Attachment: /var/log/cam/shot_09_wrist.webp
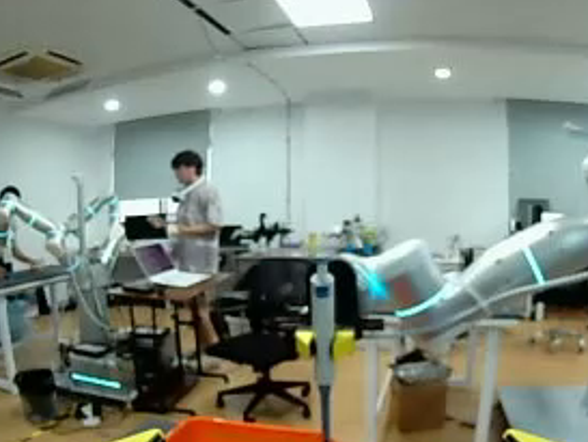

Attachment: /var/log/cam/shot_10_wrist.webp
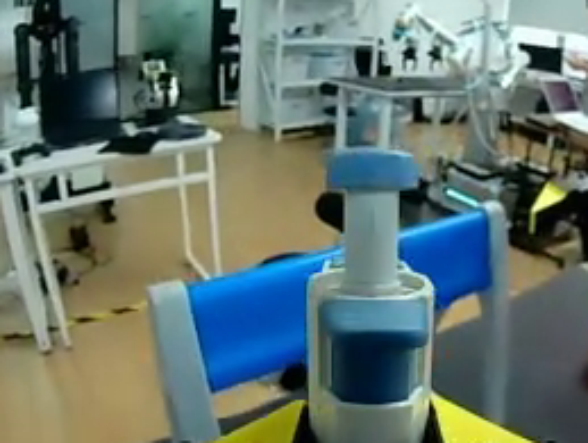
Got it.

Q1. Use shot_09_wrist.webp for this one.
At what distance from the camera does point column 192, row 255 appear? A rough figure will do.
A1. Roughly 302 centimeters.

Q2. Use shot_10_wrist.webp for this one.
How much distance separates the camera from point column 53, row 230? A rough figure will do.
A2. Depth: 280 centimeters.

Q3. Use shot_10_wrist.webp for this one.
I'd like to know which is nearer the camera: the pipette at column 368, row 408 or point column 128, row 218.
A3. The pipette at column 368, row 408 is nearer the lens.

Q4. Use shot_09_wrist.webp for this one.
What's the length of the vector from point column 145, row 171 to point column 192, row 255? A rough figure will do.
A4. They're about 360 centimeters apart.

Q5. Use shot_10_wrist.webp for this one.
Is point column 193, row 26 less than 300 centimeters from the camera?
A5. no

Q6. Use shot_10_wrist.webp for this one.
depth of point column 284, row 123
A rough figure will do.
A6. Looks like 478 centimeters.

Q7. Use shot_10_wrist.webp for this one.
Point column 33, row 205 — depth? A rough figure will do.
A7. Roughly 153 centimeters.

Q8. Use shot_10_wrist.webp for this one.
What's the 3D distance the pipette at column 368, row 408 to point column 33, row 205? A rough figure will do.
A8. They're about 173 centimeters apart.

